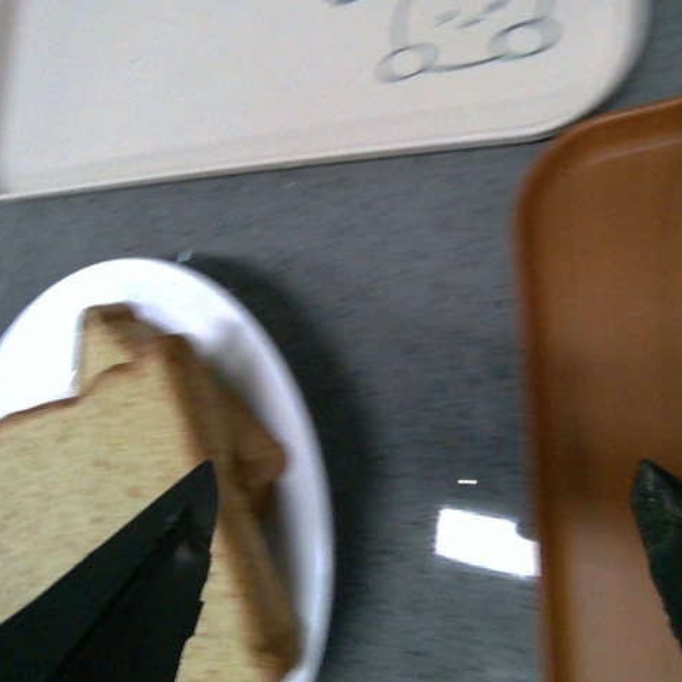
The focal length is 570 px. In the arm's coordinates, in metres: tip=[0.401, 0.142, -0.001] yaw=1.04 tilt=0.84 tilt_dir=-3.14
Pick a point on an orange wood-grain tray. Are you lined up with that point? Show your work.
Orange wood-grain tray: pixel (668, 245)
Spot straight below the gripper: (525, 463)
Gap right in the image ≈ 0.044 m
Gap up in the image ≈ 0.062 m
Image right, in the arm's axes = (cos(yaw), sin(yaw)) = (cos(1.04), sin(1.04)) = (0.506, 0.862)
Image up, in the arm's axes = (-sin(yaw), cos(yaw)) = (-0.862, 0.506)
Move = gap right × image right + gap up × image up = 0.044 × (0.506, 0.862) + 0.062 × (-0.862, 0.506) = (-0.031, 0.069) m
Target = tip + move = (0.401, 0.142) + (-0.031, 0.069) = (0.370, 0.211) m
Length of the move = √((-0.031)² + 0.069²) = 0.076 m
Lined up (within 0.02 m)? 0.076 ≥ 0.02, so no
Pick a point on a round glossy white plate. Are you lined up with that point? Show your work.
Round glossy white plate: pixel (30, 368)
Spot straight below the gripper: (525, 463)
Gap right in the image ≈ -0.236 m
Gap up in the image ≈ 0.039 m
Image right, in the arm's axes = (cos(yaw), sin(yaw)) = (cos(1.04), sin(1.04)) = (0.506, 0.862)
Image up, in the arm's axes = (-sin(yaw), cos(yaw)) = (-0.862, 0.506)
Move = gap right × image right + gap up × image up = -0.236 × (0.506, 0.862) + 0.039 × (-0.862, 0.506) = (-0.153, -0.184) m
Target = tip + move = (0.401, 0.142) + (-0.153, -0.184) = (0.248, -0.042) m
Length of the move = √((-0.153)² + (-0.184)²) = 0.239 m
Lined up (within 0.02 m)? 0.239 ≥ 0.02, so no
